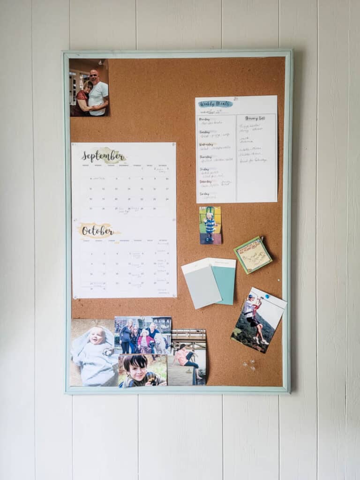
The handwritten note on card at pixel (236,149) is how far from the camera (metres)? -> 1.21 m
Grasp planning: width of the handwritten note on card at pixel (236,149) (metres)? -> 0.21 m
Is the breadth of the handwritten calendar note at pixel (123,219) smaller than 0.4 m? Yes or no? -> yes
Teleop here, how wide is the photo of child on dock at pixel (187,357) so I can set the jaws (metres)? -> 0.10 m
Depth of the blue paint swatch card at pixel (224,278) from the viewer (metres)? -> 1.21 m
i need the depth for the handwritten calendar note at pixel (123,219)
Give it in metres. -> 1.22 m
